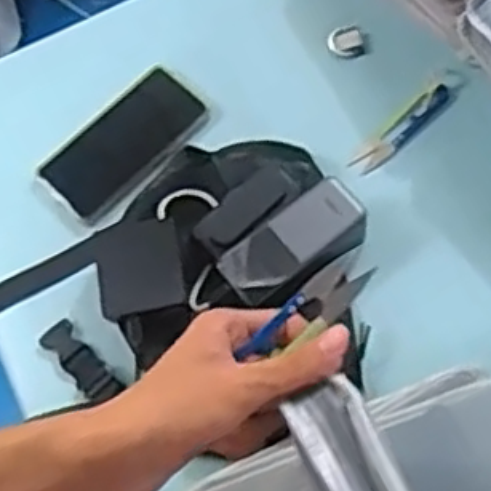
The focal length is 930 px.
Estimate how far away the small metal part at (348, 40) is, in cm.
93.5
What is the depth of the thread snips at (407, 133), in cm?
88.4
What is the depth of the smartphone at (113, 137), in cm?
87.7
